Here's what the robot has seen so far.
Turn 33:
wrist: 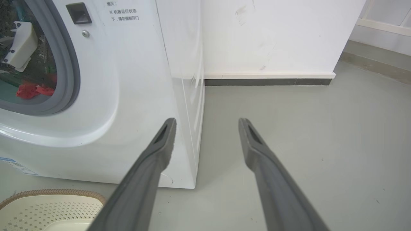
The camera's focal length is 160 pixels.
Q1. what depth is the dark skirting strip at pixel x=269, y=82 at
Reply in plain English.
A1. The dark skirting strip at pixel x=269, y=82 sits 863 mm from the camera.

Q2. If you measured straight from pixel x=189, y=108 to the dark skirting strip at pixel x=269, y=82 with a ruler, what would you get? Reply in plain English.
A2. Measured point to point, pixel x=189, y=108 and the dark skirting strip at pixel x=269, y=82 are 664 mm apart.

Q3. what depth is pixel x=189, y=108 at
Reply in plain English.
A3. The distance from the camera to pixel x=189, y=108 comes out to 350 mm.

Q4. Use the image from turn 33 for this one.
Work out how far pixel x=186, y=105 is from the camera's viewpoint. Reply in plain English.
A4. Measured from the camera, pixel x=186, y=105 is 318 mm away.

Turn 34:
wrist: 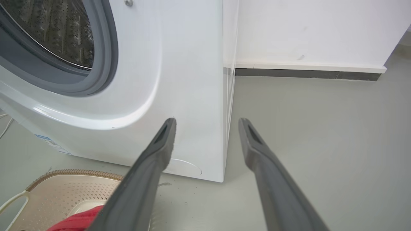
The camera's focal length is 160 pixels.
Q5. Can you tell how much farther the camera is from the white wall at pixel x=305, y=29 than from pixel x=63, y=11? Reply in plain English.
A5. From the camera, the white wall at pixel x=305, y=29 is more distant than pixel x=63, y=11 by 136 mm.

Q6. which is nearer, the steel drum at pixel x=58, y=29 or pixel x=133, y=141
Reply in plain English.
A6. From the camera's viewpoint, the closer of the steel drum at pixel x=58, y=29 and pixel x=133, y=141 is pixel x=133, y=141.

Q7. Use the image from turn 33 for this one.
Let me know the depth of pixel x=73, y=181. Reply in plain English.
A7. Looking through the camera, pixel x=73, y=181 is about 515 mm away.

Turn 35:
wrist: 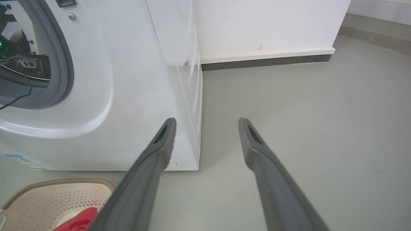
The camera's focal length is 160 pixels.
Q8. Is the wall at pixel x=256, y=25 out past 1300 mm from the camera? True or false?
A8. false

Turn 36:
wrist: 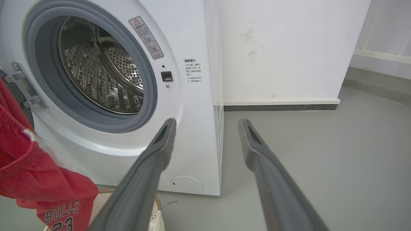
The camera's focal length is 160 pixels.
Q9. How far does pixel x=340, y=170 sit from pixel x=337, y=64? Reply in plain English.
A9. Going straight from pixel x=337, y=64 to pixel x=340, y=170 covers 536 mm.

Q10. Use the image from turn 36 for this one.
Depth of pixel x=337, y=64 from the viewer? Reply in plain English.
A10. The distance between the lens and pixel x=337, y=64 is 798 mm.

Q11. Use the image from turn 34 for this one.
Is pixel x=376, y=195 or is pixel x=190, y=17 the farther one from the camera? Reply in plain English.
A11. Between pixel x=376, y=195 and pixel x=190, y=17, the one lying at greater depth is pixel x=376, y=195.

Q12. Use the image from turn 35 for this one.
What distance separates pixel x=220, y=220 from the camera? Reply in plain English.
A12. Measured from the camera, pixel x=220, y=220 is 414 mm away.

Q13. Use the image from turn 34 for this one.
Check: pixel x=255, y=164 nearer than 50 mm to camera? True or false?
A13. false

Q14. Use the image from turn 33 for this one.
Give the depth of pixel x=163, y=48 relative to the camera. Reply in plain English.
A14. In camera coordinates, pixel x=163, y=48 has a depth of 183 mm.

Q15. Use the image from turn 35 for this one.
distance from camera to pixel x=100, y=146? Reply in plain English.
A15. Pixel x=100, y=146 sits 383 mm from the camera.

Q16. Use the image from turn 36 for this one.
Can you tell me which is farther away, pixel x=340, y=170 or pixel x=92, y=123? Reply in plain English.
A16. When pixel x=340, y=170 and pixel x=92, y=123 are compared by camera distance, the farther is pixel x=340, y=170.

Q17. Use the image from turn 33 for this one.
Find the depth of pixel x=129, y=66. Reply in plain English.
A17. Pixel x=129, y=66 has a depth from the camera of 199 mm.

